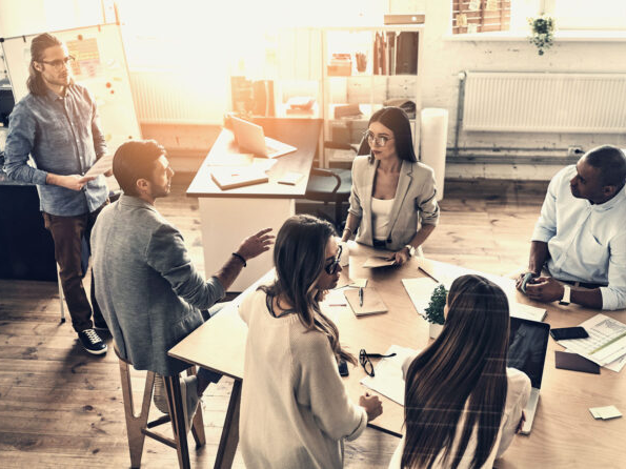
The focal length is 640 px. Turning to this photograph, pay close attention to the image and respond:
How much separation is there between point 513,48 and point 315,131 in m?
2.11

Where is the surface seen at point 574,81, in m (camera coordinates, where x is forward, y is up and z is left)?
(5.62, 1.35, -2.31)

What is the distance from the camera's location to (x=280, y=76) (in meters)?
5.25

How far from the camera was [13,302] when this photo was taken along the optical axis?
429 cm

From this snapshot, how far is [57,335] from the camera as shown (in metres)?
3.94

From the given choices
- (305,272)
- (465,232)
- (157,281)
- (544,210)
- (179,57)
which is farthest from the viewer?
(179,57)

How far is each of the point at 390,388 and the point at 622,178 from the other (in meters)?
1.35

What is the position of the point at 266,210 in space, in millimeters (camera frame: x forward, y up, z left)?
(4083, 150, 294)

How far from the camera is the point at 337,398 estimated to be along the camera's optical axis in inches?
69.0

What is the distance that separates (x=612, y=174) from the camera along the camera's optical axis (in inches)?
103

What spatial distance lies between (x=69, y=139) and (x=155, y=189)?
1325mm

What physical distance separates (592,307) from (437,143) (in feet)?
10.1

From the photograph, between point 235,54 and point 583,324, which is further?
point 235,54

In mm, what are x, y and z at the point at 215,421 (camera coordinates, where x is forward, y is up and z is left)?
(3219, -934, 489)

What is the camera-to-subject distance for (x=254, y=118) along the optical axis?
4926 millimetres

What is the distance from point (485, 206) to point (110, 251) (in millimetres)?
3944

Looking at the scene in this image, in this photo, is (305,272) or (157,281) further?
(157,281)

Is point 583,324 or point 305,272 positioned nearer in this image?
point 305,272

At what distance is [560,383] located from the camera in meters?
2.18

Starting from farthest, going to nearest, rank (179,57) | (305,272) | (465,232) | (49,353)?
(179,57)
(465,232)
(49,353)
(305,272)

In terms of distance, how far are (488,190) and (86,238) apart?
359 centimetres

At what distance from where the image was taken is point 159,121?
6117mm

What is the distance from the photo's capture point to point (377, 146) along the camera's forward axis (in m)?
3.13
